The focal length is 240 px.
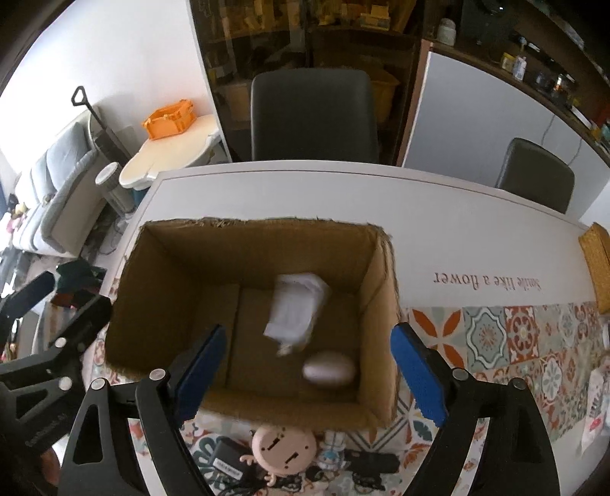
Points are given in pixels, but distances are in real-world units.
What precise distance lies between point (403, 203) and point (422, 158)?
0.65m

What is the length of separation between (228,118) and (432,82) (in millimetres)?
898

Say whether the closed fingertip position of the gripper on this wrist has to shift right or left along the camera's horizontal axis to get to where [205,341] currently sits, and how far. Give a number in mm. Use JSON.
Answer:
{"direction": "left", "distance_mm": 46}

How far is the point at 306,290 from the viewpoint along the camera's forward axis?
0.869 feet

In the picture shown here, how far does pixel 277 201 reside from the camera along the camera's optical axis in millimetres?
404

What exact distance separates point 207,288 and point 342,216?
0.24 meters

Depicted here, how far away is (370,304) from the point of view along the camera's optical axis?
0.23 metres

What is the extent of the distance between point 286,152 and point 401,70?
655 millimetres

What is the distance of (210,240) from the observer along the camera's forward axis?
210 mm

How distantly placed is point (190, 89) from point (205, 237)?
1402 mm

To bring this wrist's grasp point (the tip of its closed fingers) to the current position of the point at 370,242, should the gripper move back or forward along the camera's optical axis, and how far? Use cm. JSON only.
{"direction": "forward", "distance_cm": 6.5}

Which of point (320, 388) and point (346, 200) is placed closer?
point (320, 388)

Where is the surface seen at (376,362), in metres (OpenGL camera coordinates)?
(0.057, -0.084, -0.179)

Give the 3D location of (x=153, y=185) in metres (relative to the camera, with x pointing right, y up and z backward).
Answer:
(-0.379, 0.188, -0.462)

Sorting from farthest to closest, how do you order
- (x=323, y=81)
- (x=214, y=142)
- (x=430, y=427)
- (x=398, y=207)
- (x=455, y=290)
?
(x=214, y=142)
(x=323, y=81)
(x=398, y=207)
(x=455, y=290)
(x=430, y=427)

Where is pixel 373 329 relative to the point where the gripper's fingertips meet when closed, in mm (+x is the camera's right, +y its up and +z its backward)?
(58, -24, -76)

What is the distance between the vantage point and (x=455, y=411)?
0.05m

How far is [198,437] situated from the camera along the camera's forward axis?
0.730 ft

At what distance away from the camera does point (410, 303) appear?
304 millimetres

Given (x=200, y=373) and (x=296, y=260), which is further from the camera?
(x=296, y=260)

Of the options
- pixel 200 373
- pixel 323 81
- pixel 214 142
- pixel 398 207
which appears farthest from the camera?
pixel 214 142

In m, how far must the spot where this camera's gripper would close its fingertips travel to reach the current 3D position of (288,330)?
0.14

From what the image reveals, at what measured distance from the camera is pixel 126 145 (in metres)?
1.27

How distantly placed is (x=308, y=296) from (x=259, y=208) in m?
0.21

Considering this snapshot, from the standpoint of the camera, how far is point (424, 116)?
68.1 cm

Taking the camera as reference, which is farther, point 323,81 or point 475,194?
point 323,81

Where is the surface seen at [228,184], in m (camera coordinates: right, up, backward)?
(-0.160, 0.156, -0.436)
